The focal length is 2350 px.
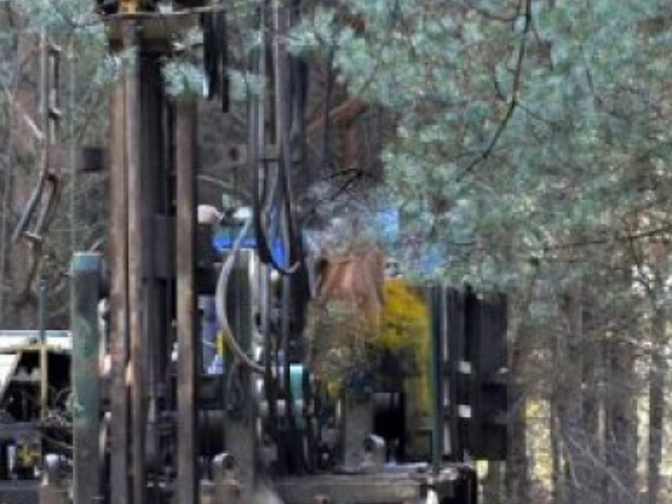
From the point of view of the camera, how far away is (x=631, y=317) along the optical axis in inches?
587

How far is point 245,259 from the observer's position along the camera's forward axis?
40.2ft

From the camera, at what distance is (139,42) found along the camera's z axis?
37.4 feet

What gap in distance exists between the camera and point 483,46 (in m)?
11.7

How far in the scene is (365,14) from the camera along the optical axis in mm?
13371

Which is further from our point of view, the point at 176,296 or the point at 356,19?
the point at 356,19

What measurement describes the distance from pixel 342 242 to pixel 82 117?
5927 mm

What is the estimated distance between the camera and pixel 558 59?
1077 cm

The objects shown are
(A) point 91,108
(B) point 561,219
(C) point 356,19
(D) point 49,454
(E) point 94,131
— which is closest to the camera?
(B) point 561,219

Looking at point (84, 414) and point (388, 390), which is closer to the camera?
point (84, 414)

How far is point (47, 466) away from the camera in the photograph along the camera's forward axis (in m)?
11.9

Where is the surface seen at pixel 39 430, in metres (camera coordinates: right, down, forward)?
(-1.74, 1.04, 13.69)

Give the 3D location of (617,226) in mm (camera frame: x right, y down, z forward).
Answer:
(1364, -120, 11712)

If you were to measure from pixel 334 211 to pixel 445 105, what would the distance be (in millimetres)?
2365

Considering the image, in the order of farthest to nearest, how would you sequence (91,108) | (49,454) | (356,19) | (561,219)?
1. (91,108)
2. (356,19)
3. (49,454)
4. (561,219)

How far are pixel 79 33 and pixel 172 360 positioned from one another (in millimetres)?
3088

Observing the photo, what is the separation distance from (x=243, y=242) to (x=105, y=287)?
0.77 metres

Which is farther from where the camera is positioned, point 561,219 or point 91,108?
point 91,108

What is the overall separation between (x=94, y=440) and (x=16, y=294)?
12.7 metres

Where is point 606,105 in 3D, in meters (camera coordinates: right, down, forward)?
(1.22, -0.67, 10.94)

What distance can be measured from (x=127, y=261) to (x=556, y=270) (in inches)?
95.4

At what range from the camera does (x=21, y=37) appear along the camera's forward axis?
80.0 ft

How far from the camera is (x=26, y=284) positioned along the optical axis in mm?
23072
